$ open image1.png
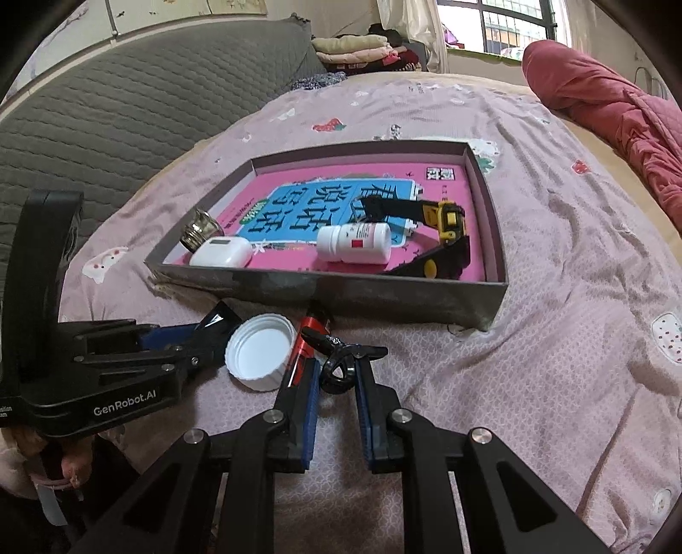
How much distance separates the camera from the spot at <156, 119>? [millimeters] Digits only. 524
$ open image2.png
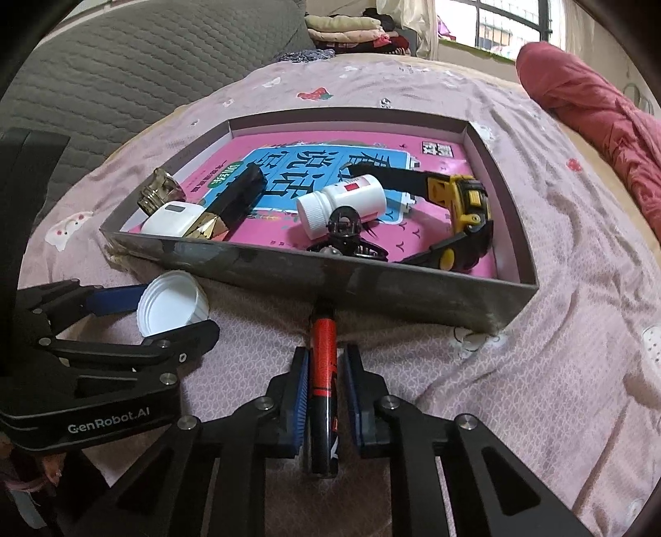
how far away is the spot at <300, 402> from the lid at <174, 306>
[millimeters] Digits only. 104
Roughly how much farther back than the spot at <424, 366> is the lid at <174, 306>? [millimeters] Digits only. 32
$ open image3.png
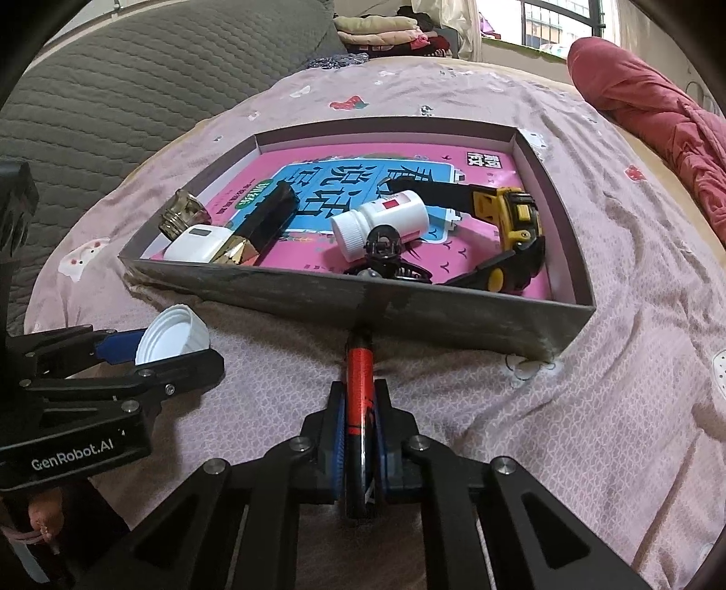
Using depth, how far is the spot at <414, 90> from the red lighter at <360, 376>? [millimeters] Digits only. 554
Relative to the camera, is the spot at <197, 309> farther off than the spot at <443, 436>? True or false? True.
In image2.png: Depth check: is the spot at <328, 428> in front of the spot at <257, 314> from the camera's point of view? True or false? True.
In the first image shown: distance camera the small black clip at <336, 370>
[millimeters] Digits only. 121
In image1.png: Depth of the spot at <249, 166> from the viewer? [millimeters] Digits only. 340
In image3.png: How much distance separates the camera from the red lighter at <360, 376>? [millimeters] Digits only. 106
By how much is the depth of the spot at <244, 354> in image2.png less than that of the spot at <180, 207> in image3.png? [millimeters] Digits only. 43
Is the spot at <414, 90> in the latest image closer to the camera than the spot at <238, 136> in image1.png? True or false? True.
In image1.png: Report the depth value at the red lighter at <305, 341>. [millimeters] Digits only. 145
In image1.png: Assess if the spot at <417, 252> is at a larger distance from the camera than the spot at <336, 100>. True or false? False.
